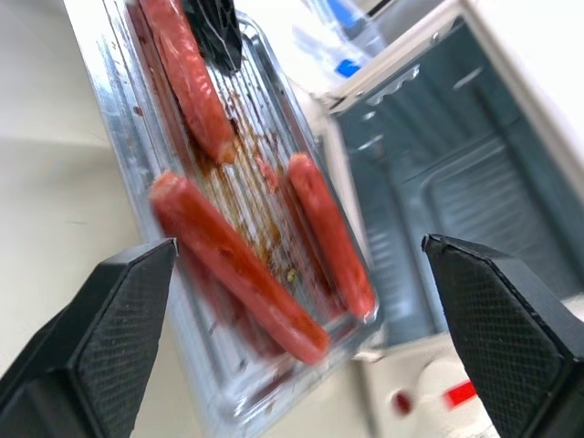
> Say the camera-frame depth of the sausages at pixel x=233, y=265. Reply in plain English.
The camera is separated from the sausages at pixel x=233, y=265 by 14.4 cm.
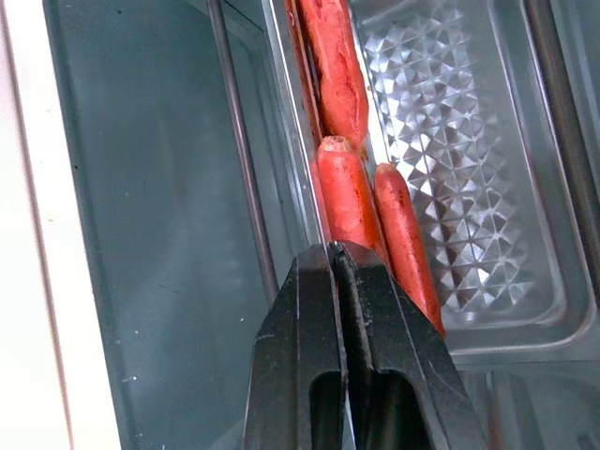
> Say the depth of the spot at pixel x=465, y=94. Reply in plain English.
The camera is separated from the spot at pixel x=465, y=94 by 21.7 cm.
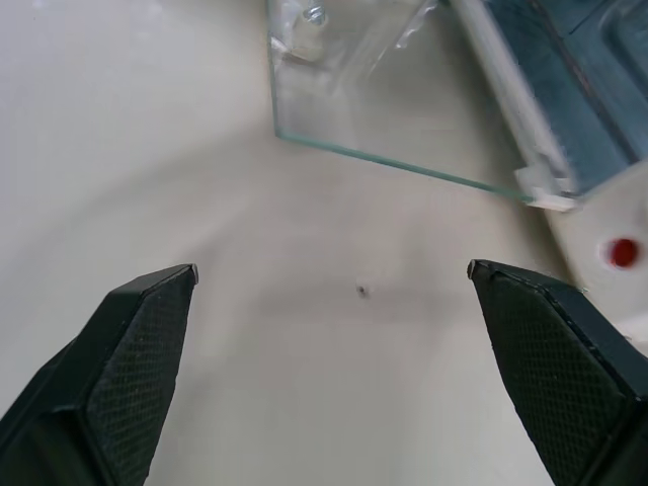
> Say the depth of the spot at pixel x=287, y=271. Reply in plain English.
The camera is separated from the spot at pixel x=287, y=271 by 14.4 cm.
